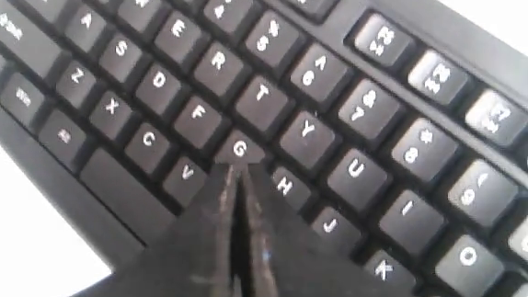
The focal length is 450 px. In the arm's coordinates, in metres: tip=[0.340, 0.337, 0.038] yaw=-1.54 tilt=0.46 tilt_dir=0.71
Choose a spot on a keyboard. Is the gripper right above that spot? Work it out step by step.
Keyboard: pixel (165, 34)
Spot straight below the gripper: (264, 194)
Gap right in the image ≈ -0.038 m
Gap up in the image ≈ 0.054 m
Image right, in the arm's axes = (cos(yaw), sin(yaw)) = (cos(-1.54), sin(-1.54)) = (0.031, -1.000)
Image up, in the arm's axes = (-sin(yaw), cos(yaw)) = (1.000, 0.031)
Move = gap right × image right + gap up × image up = -0.038 × (0.031, -1.000) + 0.054 × (1.000, 0.031) = (0.053, 0.040) m
Goal = tip + move = (0.340, 0.337) + (0.053, 0.040) = (0.393, 0.377) m
Length of the move = √(0.053² + 0.040²) = 0.066 m
Lined up (within 0.02 m)? 0.066 ≥ 0.02, so no
